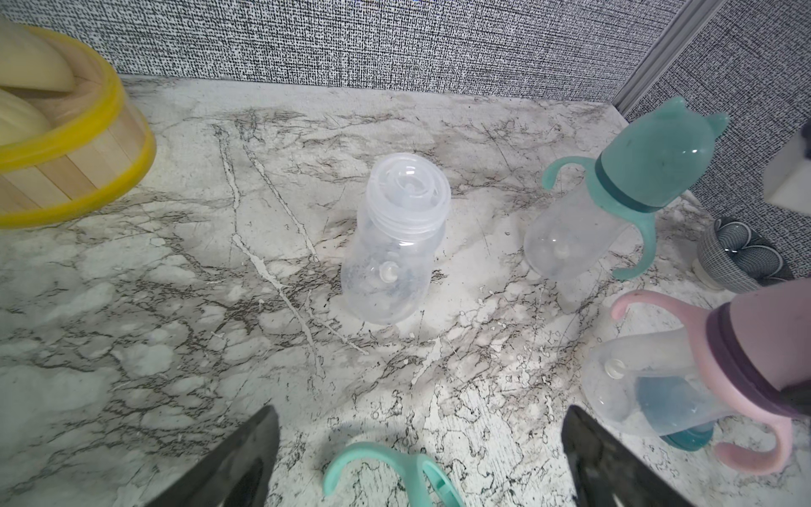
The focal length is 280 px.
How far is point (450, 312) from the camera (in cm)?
27.9
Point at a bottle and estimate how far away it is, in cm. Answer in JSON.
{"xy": [404, 208], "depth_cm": 15.8}
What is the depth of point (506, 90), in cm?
54.2
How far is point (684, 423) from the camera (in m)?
0.21
